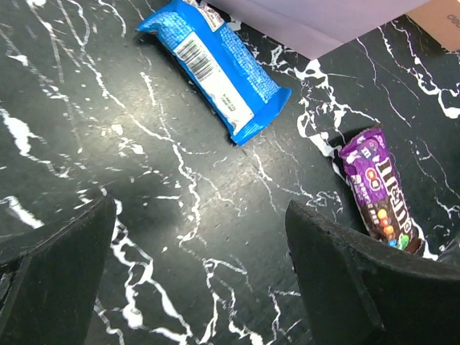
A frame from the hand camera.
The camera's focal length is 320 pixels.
(1) Compute the distance between the fingertips and the paper bag near (314, 11). Answer in millimeters.
Solution: Approx. 162 mm
(2) Does the blue packet near (248, 99) lie on the left-hand or right-hand side of the gripper?
Solution: Right
(3) How far do I shift left or right to line up with the purple-brown packet near (369, 168), in millimeters?
Solution: Right by 150 mm
(4) What's the along-axis gap between the gripper tips and the purple-brown packet near (369, 168), in millimeters?
Solution: Approx. 97 mm
(5) Range to the blue packet near (248, 99), in millimeters?
Solution: Approx. 249 mm
